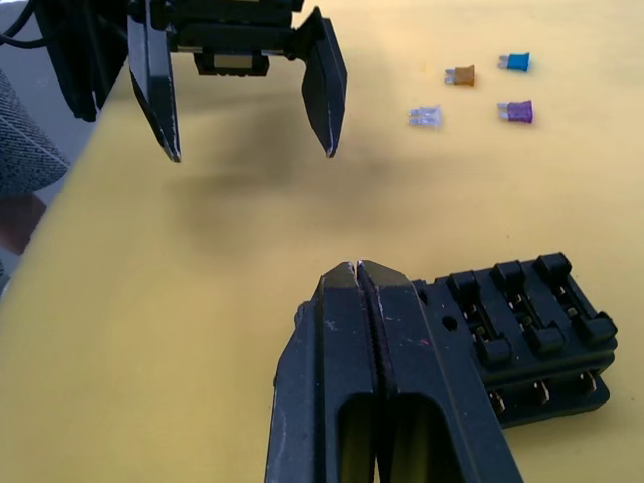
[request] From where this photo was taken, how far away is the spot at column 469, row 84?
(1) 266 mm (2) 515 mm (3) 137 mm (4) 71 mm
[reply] (1) 266 mm
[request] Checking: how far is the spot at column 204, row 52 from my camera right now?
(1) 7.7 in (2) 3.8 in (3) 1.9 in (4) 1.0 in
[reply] (1) 7.7 in
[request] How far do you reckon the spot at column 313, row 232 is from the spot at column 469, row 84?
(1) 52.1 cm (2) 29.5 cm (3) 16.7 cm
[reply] (3) 16.7 cm
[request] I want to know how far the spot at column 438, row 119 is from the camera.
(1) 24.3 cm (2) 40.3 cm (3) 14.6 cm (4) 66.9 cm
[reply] (1) 24.3 cm
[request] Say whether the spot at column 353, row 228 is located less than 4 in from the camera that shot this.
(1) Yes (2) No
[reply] (2) No
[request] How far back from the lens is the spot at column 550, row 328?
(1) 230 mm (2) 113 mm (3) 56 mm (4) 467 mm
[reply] (2) 113 mm
